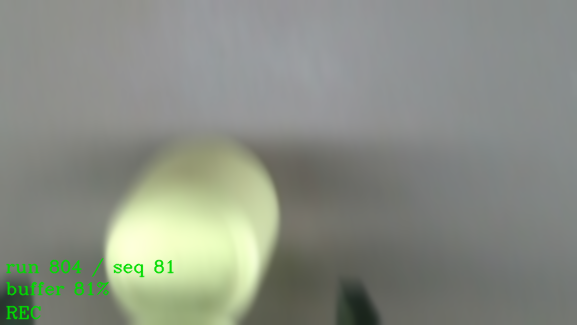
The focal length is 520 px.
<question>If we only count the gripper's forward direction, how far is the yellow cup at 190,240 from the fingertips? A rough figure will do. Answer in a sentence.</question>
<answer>It's 18 millimeters.</answer>
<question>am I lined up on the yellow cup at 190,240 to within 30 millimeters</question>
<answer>yep</answer>
